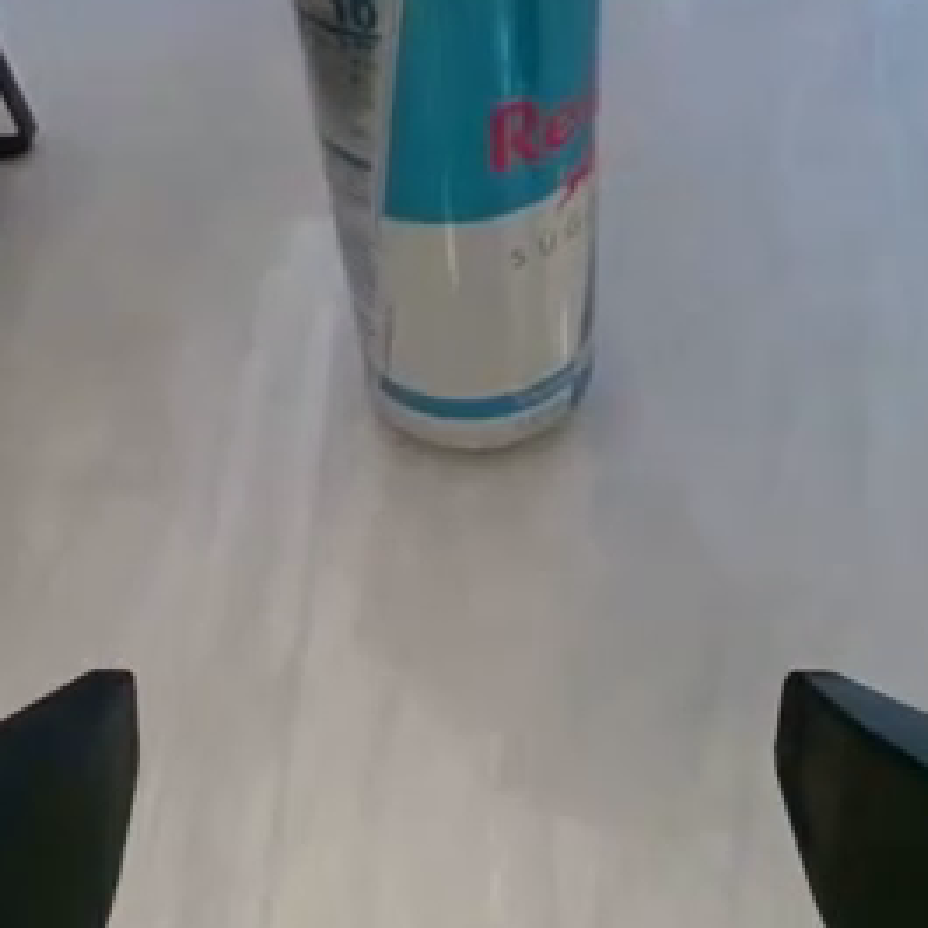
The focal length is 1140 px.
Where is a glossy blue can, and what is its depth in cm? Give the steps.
Position in the image: (467, 166)
Edge pixels: (327, 171), (593, 171)
Span in pixels = 593 − 327 = 266 px
Real span ≈ 4.8 cm
Depth = focal length × real span ÷ span in pixels = 1140 × 4.8 ÷ 266 = 20.6 cm
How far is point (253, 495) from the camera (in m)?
0.257
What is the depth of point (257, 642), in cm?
23.3
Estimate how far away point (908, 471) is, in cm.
23.1
